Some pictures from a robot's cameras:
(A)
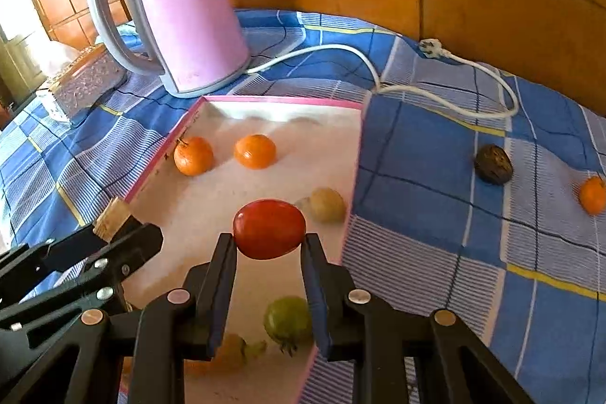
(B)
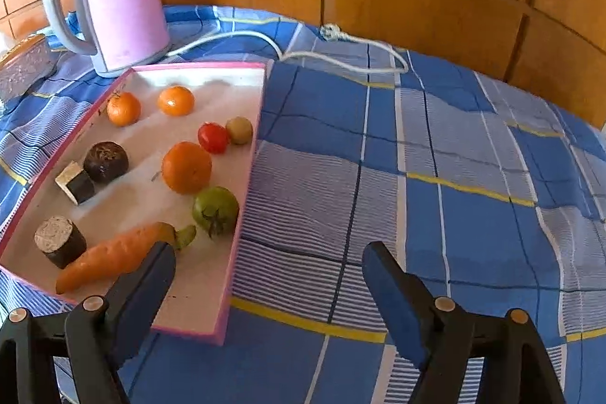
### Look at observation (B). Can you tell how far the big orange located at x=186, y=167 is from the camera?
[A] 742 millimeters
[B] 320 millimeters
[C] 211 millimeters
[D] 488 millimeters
[C] 211 millimeters

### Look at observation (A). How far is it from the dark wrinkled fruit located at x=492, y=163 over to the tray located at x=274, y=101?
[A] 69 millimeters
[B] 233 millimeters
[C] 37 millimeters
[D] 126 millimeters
[B] 233 millimeters

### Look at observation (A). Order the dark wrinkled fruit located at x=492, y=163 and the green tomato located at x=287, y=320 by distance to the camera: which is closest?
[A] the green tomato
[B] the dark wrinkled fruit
[A] the green tomato

